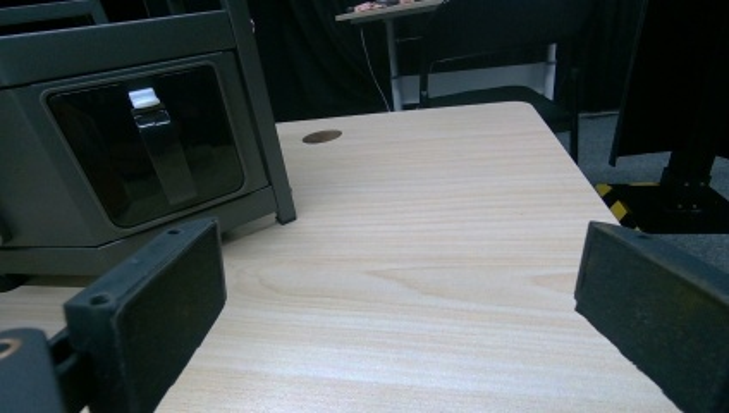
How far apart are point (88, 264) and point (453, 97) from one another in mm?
1225

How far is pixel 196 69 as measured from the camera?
267 millimetres

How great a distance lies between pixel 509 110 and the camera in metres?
0.590

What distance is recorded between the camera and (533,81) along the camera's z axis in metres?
1.798

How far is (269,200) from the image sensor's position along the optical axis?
1.102 ft

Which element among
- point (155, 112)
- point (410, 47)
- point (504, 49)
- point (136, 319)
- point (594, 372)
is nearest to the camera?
point (136, 319)

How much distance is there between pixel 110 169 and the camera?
259mm

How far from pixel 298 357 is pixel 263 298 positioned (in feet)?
0.209

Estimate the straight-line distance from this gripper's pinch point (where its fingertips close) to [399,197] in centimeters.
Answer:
26.4

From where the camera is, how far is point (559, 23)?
92.7 cm

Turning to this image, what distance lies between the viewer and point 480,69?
1.867 metres

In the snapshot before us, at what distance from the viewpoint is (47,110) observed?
0.755 ft

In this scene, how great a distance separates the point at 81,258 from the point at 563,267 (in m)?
0.347

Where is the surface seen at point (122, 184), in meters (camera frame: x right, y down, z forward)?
(-0.173, -0.015, 0.266)

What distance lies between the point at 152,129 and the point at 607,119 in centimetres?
250.7

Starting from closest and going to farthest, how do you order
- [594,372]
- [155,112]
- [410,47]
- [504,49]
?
[594,372]
[155,112]
[504,49]
[410,47]

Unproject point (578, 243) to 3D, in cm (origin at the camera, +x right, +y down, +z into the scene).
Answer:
(15.4, 2.6, 26.7)

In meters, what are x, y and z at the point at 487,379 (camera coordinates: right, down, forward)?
(0.060, 0.085, 0.182)

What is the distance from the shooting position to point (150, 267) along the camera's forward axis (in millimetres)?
68

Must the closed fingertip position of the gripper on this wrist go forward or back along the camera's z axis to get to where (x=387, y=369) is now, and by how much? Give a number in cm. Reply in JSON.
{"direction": "forward", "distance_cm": 8.3}

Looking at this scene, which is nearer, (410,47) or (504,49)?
(504,49)

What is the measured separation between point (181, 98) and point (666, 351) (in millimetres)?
292

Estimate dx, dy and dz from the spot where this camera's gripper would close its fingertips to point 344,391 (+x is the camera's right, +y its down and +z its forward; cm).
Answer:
(-1.9, 8.7, 7.5)

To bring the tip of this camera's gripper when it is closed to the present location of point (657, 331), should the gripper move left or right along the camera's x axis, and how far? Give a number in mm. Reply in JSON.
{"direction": "right", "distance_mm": 46}

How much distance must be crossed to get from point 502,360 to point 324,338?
100mm

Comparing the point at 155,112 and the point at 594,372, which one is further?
the point at 155,112

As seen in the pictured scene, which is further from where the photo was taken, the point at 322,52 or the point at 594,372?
the point at 322,52
